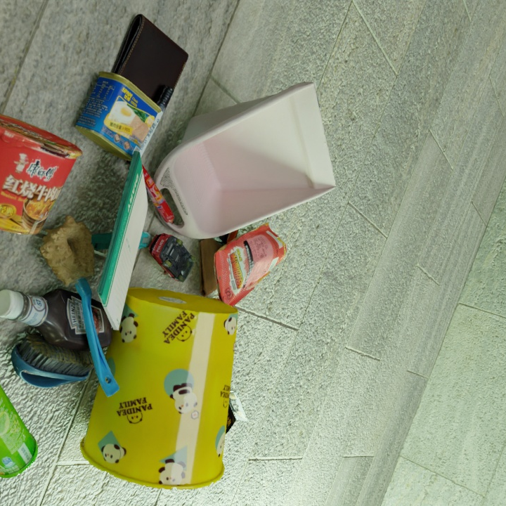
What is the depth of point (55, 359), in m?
0.886
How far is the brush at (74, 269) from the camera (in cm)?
87.8
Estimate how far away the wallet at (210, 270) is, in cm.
119.3
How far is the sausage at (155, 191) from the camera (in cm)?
96.8
